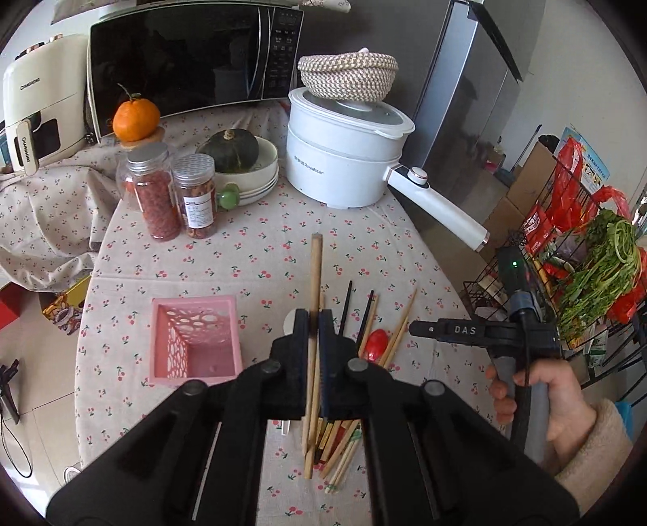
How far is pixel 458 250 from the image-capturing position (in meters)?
0.963

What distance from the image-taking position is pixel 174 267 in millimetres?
315

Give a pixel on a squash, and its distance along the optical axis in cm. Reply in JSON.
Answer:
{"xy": [242, 158], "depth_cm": 37.3}

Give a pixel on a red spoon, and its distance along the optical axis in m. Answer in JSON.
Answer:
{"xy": [376, 340], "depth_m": 0.297}

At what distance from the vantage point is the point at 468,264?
36.45 inches

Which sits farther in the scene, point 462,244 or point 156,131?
point 462,244

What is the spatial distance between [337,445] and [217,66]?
0.642m

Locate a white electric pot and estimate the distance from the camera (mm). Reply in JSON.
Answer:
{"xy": [343, 161], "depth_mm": 372}

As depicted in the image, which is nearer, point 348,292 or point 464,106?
point 348,292

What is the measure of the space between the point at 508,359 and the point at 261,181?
406 mm

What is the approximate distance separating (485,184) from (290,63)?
192.3 cm

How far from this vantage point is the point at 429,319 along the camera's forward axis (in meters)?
0.338

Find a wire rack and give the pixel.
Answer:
(566, 274)

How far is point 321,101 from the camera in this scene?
14.45 inches

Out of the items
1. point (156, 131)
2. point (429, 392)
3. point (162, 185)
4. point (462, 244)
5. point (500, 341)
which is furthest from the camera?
point (462, 244)

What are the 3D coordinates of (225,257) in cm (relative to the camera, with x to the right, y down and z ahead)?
(-12.6, 0.4, 34.6)

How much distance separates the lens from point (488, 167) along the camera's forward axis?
1.895 meters

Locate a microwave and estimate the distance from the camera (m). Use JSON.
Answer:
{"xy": [182, 60], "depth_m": 0.313}

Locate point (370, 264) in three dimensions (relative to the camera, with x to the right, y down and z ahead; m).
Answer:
(0.092, 0.017, 0.390)

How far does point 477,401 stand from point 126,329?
0.484 metres

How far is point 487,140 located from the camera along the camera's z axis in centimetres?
76.7

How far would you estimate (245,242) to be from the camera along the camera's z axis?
0.371 meters

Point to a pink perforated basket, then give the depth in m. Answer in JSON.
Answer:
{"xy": [194, 340], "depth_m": 0.241}
